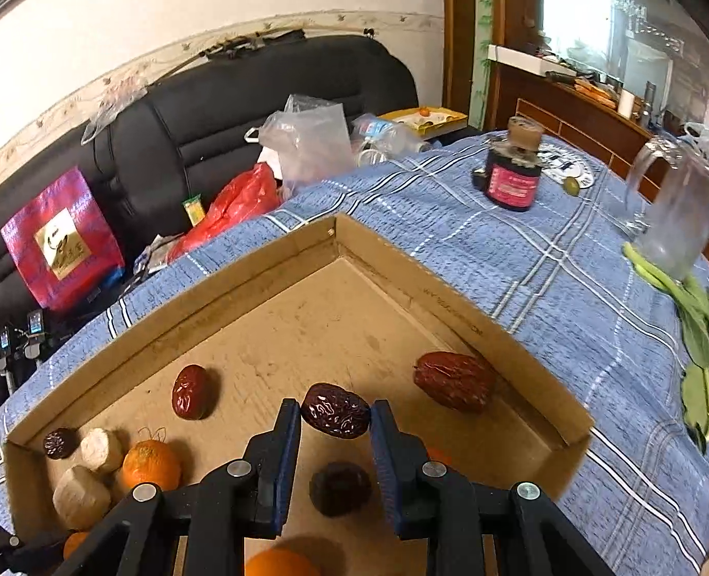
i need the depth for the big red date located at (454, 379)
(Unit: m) 0.145 metres
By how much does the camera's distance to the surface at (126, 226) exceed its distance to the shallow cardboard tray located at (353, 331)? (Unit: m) 0.554 metres
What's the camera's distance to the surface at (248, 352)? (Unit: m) 0.181 metres
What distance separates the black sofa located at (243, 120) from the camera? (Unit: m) 0.818 metres
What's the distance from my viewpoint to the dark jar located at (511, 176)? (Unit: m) 0.259 metres
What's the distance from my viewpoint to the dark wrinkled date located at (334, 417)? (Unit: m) 0.110 metres
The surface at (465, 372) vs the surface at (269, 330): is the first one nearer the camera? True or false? true
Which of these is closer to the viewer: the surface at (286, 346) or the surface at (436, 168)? the surface at (286, 346)
